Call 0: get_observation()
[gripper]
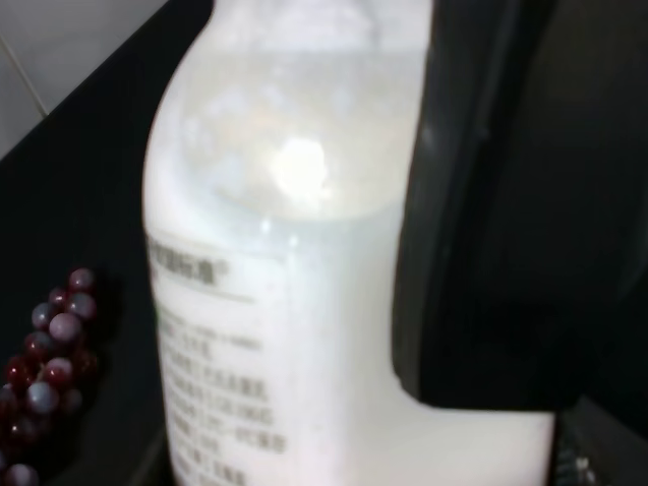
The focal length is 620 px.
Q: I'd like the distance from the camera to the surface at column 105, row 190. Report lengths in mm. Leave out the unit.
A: 499
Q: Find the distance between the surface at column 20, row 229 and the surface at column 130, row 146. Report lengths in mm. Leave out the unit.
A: 109
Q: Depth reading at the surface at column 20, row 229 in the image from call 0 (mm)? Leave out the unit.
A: 482
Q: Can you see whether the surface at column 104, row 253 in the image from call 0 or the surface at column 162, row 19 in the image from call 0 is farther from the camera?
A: surface at column 162, row 19 in the image from call 0
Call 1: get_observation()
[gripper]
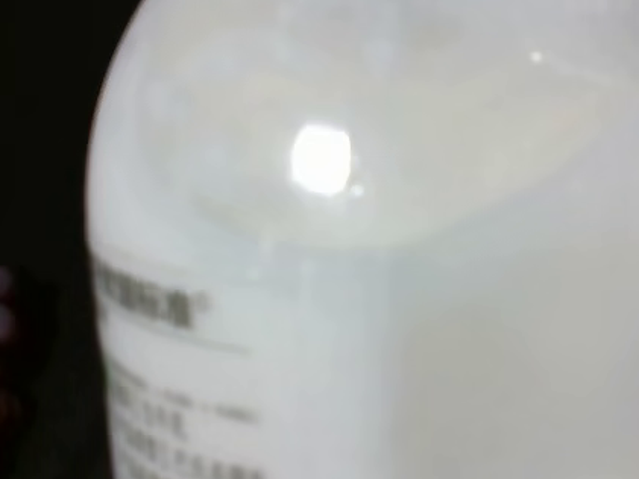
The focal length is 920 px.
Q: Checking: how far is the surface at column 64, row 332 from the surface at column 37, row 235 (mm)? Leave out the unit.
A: 61
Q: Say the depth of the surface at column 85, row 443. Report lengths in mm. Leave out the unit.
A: 402
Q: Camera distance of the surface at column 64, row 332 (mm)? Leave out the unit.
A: 434
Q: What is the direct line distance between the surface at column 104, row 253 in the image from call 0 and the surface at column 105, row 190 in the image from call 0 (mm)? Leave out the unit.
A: 63
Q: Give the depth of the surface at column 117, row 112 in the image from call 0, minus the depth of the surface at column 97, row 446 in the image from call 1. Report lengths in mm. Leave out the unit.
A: 145
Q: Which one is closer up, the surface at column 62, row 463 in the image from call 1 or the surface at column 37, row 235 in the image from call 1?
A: surface at column 62, row 463 in the image from call 1
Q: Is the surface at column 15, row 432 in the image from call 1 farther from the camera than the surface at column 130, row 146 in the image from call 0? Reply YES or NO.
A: NO
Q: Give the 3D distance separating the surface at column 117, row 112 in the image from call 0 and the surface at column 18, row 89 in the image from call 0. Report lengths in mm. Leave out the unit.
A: 90
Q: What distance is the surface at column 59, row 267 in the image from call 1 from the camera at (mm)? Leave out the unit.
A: 455
